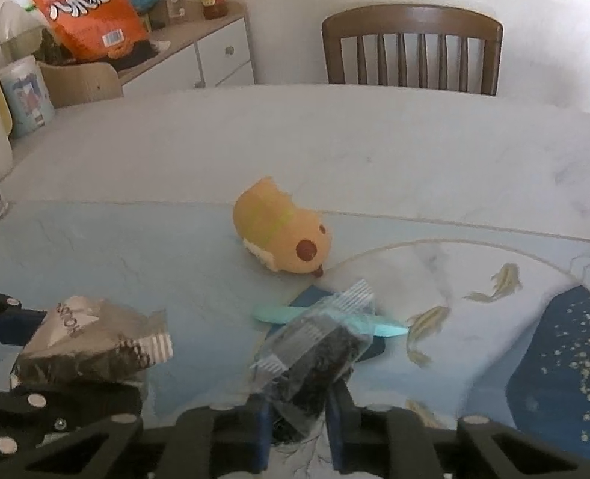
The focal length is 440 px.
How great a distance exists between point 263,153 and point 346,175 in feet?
0.33

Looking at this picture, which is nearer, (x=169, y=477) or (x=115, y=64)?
(x=169, y=477)

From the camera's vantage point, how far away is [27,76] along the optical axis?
639 mm

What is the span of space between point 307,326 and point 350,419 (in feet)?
0.15

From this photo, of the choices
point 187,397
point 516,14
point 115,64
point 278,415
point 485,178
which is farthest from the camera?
point 516,14

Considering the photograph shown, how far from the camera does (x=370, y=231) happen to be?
1.118 ft

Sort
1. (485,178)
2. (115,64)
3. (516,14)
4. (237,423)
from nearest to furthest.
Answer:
(237,423), (485,178), (115,64), (516,14)

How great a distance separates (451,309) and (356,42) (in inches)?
37.95

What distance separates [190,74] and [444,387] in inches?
35.86

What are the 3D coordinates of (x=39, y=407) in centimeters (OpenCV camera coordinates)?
(-8.9, 5.6, 13.0)

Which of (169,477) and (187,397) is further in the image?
(187,397)

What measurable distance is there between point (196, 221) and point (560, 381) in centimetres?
30.3

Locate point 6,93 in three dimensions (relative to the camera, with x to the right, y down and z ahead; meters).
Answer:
(-0.488, -0.261, 0.622)

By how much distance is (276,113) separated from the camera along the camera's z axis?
21.53 inches

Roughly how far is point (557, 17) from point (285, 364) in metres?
1.22

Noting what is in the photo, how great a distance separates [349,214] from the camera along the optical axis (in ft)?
1.19

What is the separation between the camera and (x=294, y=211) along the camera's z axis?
29.5 centimetres

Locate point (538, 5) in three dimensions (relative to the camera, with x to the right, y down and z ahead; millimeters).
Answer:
(618, -622, 919)

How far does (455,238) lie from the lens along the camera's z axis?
0.32 meters

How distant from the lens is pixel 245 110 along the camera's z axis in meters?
0.57

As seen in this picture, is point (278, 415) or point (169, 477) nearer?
point (169, 477)

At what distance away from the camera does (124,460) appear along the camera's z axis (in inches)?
2.83

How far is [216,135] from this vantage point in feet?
1.69
